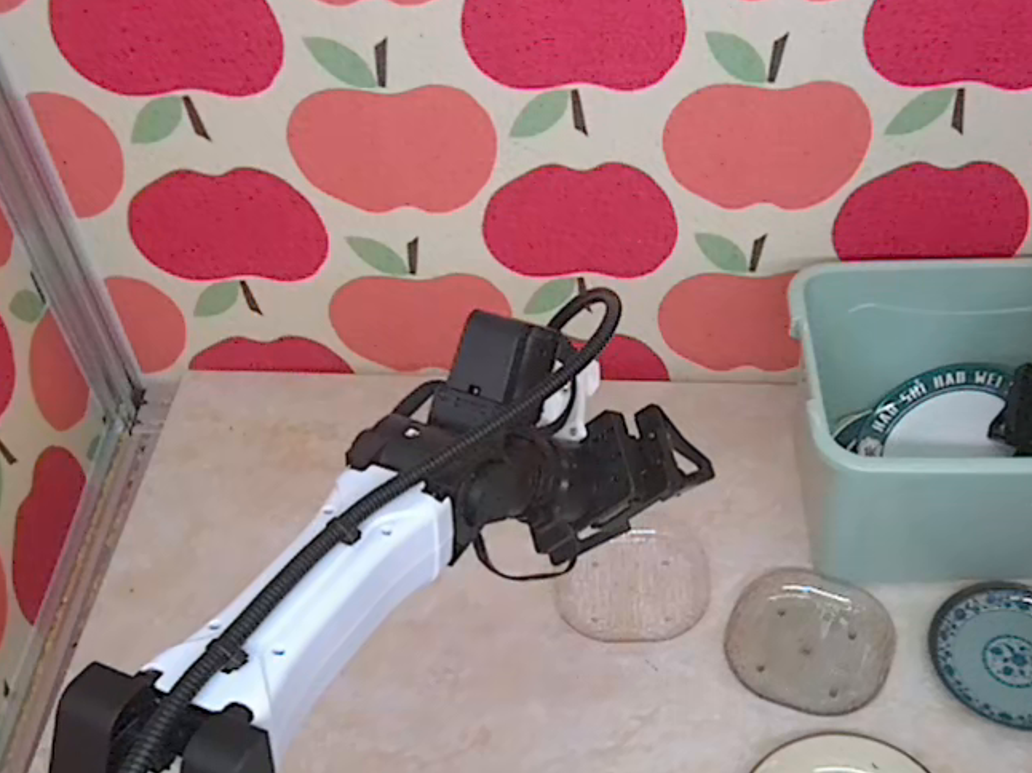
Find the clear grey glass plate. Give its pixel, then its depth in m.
(797, 639), 1.047 m
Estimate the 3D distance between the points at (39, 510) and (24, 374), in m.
0.130
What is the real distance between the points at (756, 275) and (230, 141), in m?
0.508
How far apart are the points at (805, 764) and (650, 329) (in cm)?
49.6
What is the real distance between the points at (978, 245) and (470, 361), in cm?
64.5
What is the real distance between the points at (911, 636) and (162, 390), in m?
0.818
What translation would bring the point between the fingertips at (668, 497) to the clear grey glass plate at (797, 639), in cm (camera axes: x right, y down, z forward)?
12.3, 12.7, 17.4
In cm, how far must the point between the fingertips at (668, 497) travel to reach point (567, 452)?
12.9
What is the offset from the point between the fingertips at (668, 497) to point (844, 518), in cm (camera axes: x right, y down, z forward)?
15.7, 1.7, 13.4
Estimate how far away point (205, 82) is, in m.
1.014
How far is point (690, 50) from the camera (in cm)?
100.1
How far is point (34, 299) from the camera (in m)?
1.123
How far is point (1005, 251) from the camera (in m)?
1.145
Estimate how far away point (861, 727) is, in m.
0.983
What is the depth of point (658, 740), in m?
0.981
